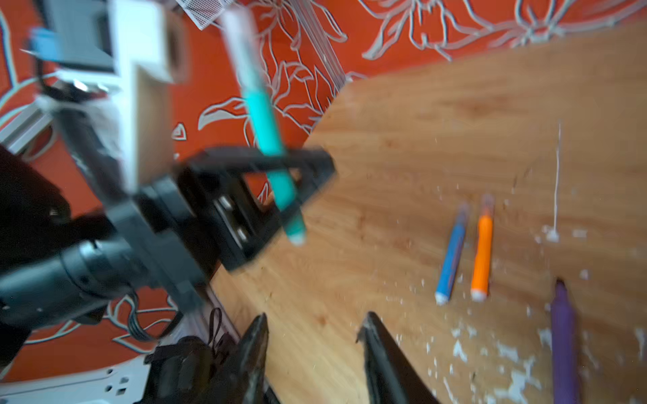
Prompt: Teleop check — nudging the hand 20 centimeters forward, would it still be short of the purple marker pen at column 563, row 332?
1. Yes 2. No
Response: 2. No

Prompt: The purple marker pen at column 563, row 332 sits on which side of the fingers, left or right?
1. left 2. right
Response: 2. right

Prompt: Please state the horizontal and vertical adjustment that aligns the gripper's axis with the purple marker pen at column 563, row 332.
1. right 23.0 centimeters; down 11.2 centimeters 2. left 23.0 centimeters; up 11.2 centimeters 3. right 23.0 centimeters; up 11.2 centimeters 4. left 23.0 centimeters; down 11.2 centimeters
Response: 1. right 23.0 centimeters; down 11.2 centimeters

